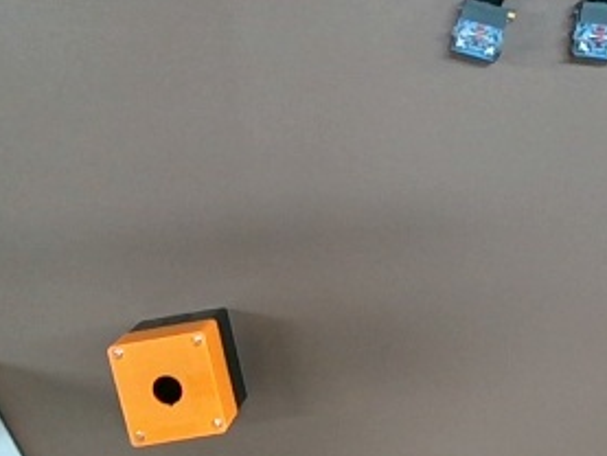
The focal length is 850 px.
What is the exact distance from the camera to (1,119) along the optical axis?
0.691m

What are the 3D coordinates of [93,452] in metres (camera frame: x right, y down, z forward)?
(-0.167, 0.182, 0.731)

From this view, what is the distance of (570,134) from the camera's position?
24.18 inches

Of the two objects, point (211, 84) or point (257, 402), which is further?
point (257, 402)

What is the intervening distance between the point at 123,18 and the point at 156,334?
0.235 meters

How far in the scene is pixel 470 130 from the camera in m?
0.628

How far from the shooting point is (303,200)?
66.1cm

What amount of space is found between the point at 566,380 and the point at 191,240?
0.314 meters

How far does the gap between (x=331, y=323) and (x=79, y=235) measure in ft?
0.677

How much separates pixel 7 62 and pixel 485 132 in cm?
36.3

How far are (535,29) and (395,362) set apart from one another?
0.917 feet

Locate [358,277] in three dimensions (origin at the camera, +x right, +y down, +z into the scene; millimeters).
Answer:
(44, 38, 665)

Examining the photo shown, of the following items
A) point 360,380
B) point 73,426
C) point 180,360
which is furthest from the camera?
point 73,426

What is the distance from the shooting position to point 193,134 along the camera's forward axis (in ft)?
2.185

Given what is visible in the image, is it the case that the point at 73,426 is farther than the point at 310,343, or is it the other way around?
the point at 73,426

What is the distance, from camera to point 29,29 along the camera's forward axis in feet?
2.210

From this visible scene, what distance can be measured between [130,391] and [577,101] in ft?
1.279

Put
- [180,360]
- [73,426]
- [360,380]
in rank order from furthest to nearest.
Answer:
[73,426] → [360,380] → [180,360]

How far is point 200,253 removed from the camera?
68.3 cm

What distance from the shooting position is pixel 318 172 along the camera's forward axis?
0.654 meters

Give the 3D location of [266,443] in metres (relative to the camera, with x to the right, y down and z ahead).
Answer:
(-0.028, 0.174, 0.705)

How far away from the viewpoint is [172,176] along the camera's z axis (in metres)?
0.676

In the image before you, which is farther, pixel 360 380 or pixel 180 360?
pixel 360 380
